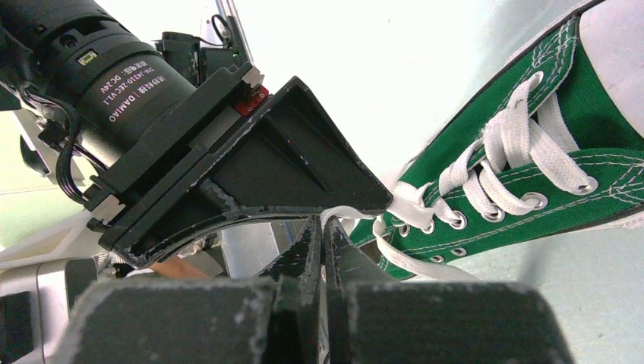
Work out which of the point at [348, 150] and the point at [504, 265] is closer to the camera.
Of the point at [348, 150] and the point at [504, 265], the one in front from the camera's view is the point at [348, 150].
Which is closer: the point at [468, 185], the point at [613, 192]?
Out of the point at [468, 185] and the point at [613, 192], closest to the camera is the point at [613, 192].
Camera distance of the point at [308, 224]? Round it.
Along the camera's viewing axis, the point at [308, 224] is 0.13 meters out.
